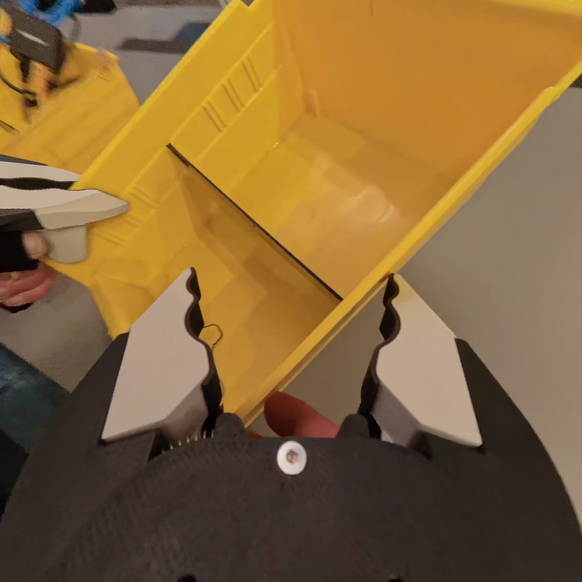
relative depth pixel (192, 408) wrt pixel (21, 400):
-211 mm.
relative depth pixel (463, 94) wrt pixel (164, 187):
-63 mm.
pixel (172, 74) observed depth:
177 mm.
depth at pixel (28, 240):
169 mm.
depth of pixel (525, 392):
194 mm.
